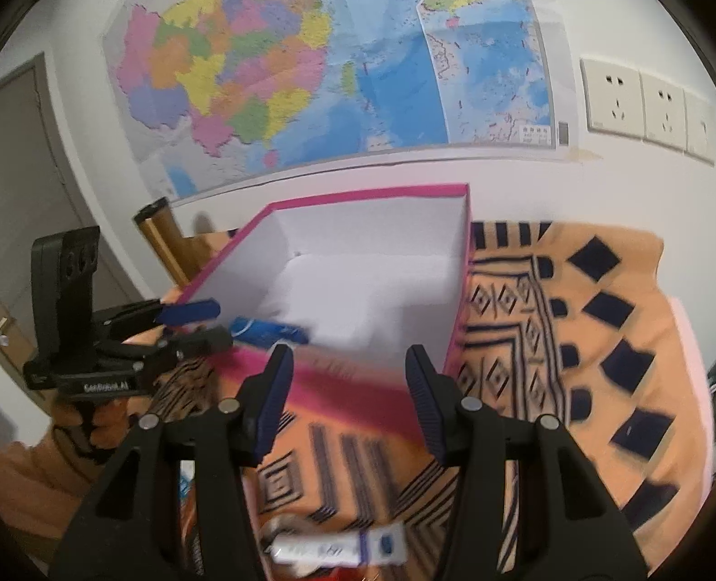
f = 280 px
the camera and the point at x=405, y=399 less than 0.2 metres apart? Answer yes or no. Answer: Yes.
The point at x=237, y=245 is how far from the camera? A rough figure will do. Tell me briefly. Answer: From the viewpoint of this photo, the point at x=237, y=245 is 0.35 metres away.
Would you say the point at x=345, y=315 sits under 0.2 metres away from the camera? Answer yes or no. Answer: No.
